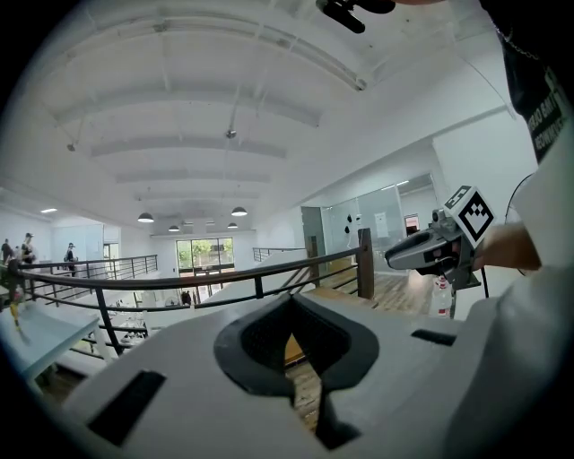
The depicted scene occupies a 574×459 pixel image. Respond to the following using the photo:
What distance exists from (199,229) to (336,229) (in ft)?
21.21

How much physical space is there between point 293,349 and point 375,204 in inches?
168.58

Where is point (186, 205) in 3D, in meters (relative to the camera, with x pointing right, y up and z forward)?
(-5.040, 1.120, 5.679)

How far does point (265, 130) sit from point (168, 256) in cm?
725.8

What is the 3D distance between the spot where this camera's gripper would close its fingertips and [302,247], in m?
4.40

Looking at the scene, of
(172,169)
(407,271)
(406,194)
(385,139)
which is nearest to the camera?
(385,139)

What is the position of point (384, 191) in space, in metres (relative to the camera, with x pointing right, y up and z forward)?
(2.741, 1.077, 3.389)

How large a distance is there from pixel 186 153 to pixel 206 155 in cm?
60.9

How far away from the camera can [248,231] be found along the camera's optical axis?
24.185 feet

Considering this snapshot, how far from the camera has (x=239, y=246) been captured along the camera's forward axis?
7120 millimetres

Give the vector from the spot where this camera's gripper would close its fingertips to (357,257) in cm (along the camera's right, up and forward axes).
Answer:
(100.2, -38.4, 176.4)

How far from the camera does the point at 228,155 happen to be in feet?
11.63

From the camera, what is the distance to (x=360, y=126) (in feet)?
5.84

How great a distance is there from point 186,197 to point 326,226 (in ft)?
19.41

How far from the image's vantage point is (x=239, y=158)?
12.393 feet

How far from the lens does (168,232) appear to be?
220.05 inches

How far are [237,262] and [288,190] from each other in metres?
5.08

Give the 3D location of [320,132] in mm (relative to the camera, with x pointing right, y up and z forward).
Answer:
(685, 2136, 2589)

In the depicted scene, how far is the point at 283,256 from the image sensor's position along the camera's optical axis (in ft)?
9.83

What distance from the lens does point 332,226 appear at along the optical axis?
5.25 m

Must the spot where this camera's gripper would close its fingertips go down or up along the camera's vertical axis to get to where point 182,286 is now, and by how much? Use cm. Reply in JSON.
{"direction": "down", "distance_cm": 38.9}

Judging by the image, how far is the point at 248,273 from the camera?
1.08m

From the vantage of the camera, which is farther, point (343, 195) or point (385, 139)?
point (343, 195)

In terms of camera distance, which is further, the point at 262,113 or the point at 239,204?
the point at 239,204

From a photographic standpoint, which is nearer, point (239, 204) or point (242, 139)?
point (242, 139)

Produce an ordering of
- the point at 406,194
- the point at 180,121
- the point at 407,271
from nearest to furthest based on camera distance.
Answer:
the point at 180,121 → the point at 407,271 → the point at 406,194

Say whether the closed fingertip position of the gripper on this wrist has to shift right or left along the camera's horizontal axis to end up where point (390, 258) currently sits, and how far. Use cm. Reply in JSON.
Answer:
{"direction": "right", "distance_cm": 17.0}
